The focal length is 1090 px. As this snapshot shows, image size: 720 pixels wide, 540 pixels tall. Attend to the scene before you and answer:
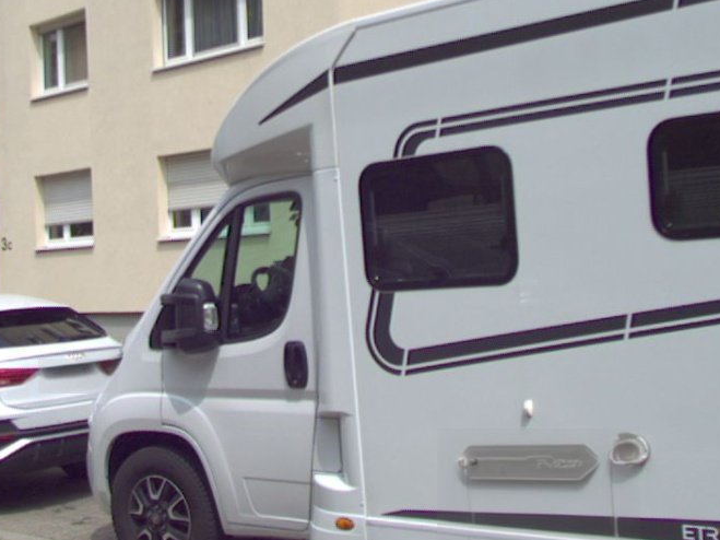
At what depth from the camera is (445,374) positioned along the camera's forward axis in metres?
4.58

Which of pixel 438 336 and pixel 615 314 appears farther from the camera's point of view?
pixel 438 336

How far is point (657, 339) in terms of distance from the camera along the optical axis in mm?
4108

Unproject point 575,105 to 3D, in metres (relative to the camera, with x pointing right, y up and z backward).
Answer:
(0.79, 0.59, -4.23)

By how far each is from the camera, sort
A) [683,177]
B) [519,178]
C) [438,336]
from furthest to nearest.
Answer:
[438,336] → [519,178] → [683,177]

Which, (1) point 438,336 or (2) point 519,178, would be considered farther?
(1) point 438,336

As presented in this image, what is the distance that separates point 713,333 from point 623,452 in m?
0.54

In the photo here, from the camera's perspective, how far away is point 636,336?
13.7 ft

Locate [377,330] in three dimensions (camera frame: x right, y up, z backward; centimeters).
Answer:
(6, -26, -479)

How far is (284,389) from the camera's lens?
5.20 metres

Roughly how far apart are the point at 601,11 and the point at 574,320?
1120 mm

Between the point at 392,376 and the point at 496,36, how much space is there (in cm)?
143

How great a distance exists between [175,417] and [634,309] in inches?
98.6

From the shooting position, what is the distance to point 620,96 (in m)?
4.14

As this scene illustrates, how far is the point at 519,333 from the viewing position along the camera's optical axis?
442cm

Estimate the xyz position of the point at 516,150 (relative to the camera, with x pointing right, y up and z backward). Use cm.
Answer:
(60, 45, -441)

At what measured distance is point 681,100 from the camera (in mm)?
4036

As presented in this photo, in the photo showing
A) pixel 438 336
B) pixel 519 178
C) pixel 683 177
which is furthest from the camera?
pixel 438 336

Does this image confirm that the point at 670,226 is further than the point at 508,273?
No

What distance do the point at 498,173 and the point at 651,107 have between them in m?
0.69

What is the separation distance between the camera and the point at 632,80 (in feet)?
13.4

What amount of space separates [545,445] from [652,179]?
3.47ft

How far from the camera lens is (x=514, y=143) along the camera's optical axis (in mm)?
4408
